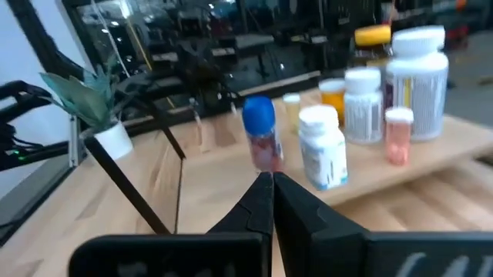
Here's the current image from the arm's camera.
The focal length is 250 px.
[request] If this image were projected onto a thin screen and watched from in front of the screen, would the white cap located at (362, 77) appear to the left or right of the blue-capped bottle located at (259, 112)?
[reply] Right
[request] If the camera rolled a full turn around its lens axis, which side of the image would the white bottle located at (322, 141) be on, left or right?
[reply] Right
[request] Suppose this picture is shown in a mirrored, selfie-style preview. Does the white cap located at (362, 77) appear on the left or right side of the blue-capped bottle located at (259, 112)?
[reply] Left
[request] Reading the photo row by row from the top, which of the white cap located at (362, 77) or the white bottle located at (322, 141) would you reach first?
[reply] The white cap
